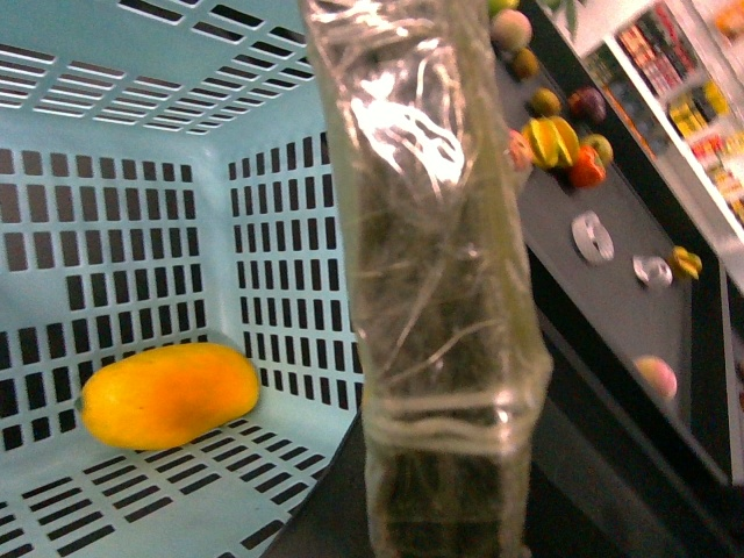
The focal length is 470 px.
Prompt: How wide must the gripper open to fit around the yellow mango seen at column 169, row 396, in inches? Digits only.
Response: 2.5

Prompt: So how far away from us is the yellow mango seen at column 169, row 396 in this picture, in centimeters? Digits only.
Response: 28.1

